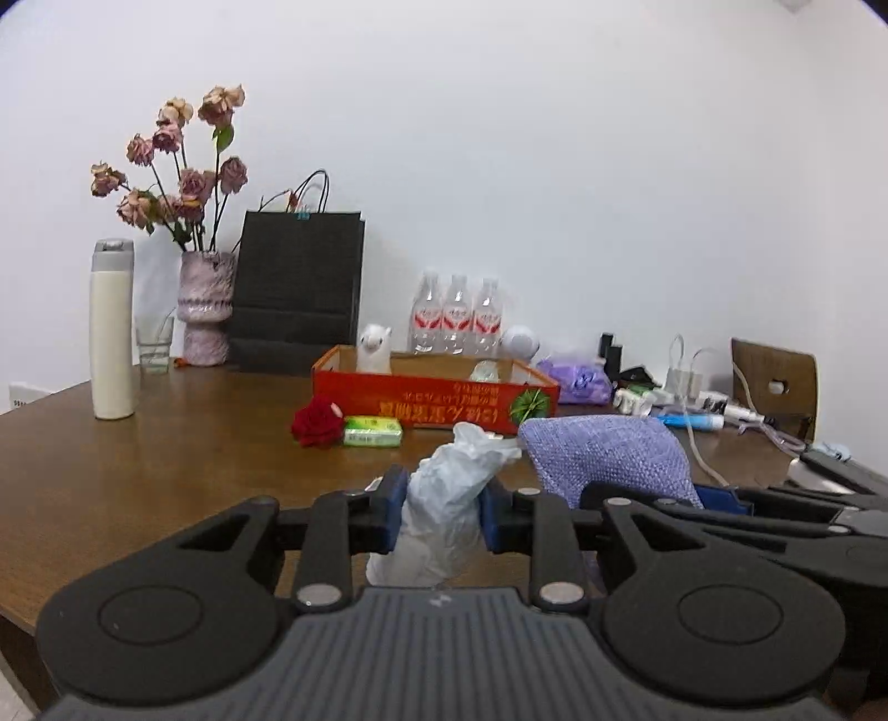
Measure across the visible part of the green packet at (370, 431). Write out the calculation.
Actual size ≈ 6.3 cm
Opposite edges: (344, 430), (401, 433)
Size in the image = √((401 - 344)² + (433 - 430)²) = 57 px
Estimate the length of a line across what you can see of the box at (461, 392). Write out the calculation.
Actual size ≈ 31.4 cm
Opposite edges: (312, 380), (556, 401)
Size in the image = √((556 - 312)² + (401 - 380)²) = 245 px
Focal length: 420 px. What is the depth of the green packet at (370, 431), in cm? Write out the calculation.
Distance = focal length · actual size / size in the image = 420 · 6.3 / 57 = 46.4 cm
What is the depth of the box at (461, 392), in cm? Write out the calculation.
Distance = focal length · actual size / size in the image = 420 · 31.4 / 245 = 53.8 cm
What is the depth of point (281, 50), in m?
0.728
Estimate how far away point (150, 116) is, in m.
0.719
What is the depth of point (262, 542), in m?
0.076
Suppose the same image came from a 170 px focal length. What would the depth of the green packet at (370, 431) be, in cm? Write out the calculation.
Distance = focal length · actual size / size in the image = 170 · 6.3 / 57 = 18.8 cm
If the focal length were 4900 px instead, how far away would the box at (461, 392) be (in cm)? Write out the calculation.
Distance = focal length · actual size / size in the image = 4900 · 31.4 / 245 = 628.0 cm
